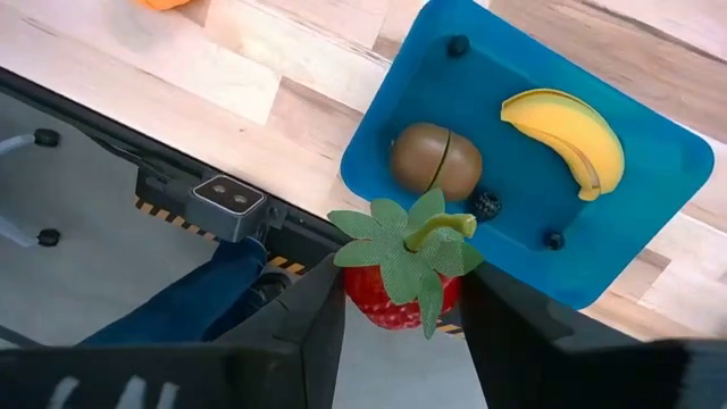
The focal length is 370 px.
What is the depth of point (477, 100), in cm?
26.8
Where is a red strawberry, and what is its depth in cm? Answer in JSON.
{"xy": [394, 317], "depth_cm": 9.3}
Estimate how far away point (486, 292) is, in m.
0.081
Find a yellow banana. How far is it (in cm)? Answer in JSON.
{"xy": [546, 113], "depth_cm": 23.7}
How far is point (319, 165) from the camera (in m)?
0.303
